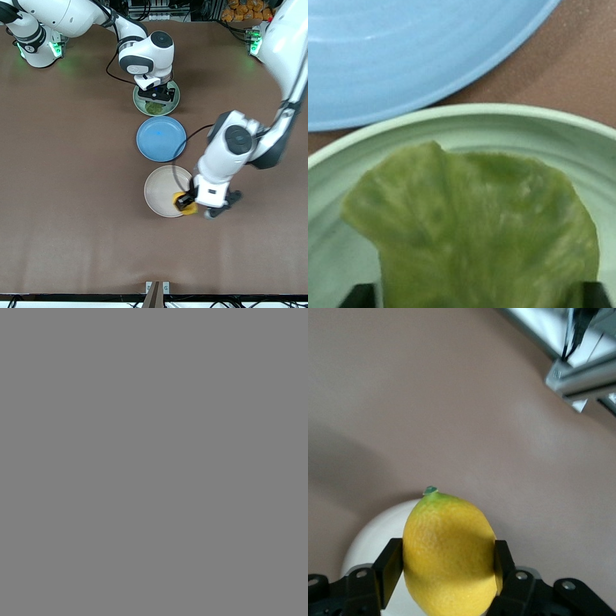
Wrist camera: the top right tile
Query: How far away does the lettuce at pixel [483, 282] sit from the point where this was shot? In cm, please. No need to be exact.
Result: 14
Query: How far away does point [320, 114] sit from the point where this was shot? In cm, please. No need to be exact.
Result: 14
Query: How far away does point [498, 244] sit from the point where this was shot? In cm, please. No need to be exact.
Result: 14
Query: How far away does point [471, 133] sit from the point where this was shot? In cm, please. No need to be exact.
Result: 14
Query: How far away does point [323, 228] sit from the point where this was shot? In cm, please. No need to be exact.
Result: 15
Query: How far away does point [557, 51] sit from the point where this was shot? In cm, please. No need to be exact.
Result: 16
